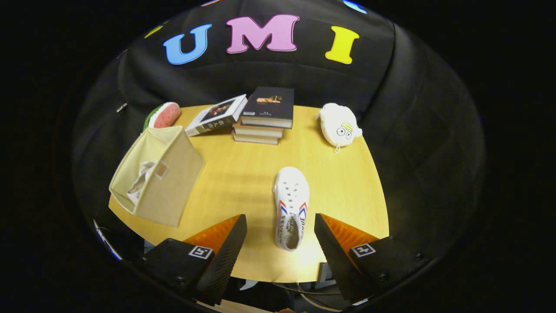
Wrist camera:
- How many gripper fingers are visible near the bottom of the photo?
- There are two gripper fingers visible.
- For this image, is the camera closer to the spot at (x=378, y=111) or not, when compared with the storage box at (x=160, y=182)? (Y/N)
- N
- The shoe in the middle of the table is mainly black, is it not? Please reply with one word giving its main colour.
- White.
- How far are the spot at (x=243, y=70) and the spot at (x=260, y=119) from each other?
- 458 millimeters
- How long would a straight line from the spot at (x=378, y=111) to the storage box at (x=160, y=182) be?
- 1126 millimeters
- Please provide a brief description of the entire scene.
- A light wooden table holds a sneaker, a beige storage bin, several books, a plush toy and a red and green object resembling a watermelon slice. Behind the table, colourful letters are attached to a dark cloth backdrop. The fingers of a gripper are visible in the foreground.
